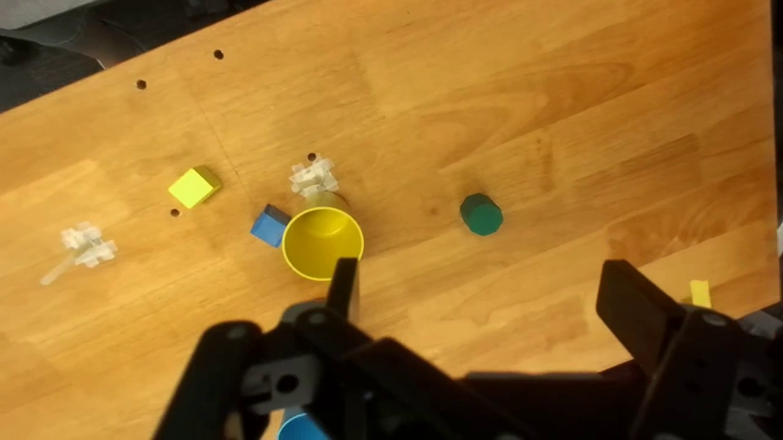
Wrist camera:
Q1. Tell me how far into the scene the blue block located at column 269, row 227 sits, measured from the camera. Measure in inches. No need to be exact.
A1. 19 in

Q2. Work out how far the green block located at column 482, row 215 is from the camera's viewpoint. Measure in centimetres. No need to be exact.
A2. 49 cm

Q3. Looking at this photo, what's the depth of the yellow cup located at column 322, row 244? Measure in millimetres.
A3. 498 mm

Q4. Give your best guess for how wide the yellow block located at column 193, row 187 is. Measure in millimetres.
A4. 43 mm

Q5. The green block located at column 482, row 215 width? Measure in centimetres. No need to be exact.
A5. 5 cm

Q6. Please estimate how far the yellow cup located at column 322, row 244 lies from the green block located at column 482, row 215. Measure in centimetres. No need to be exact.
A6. 18 cm

